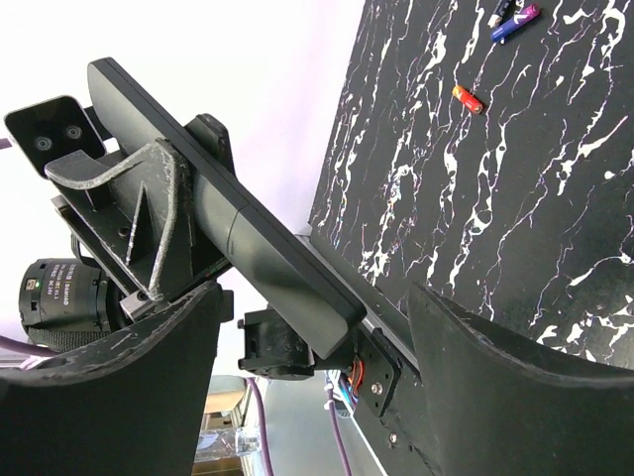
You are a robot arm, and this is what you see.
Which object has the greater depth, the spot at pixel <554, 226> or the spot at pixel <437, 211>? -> Of the spot at pixel <554, 226> and the spot at pixel <437, 211>, the more distant from the viewpoint is the spot at pixel <437, 211>.
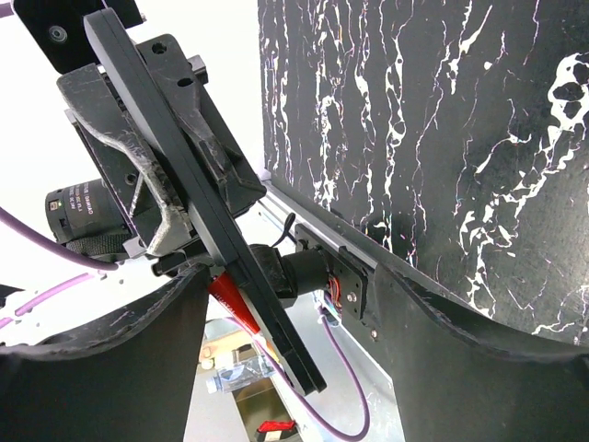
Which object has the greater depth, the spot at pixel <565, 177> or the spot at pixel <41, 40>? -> Of the spot at pixel <565, 177> and the spot at pixel <41, 40>, the more distant from the viewpoint is the spot at pixel <565, 177>.
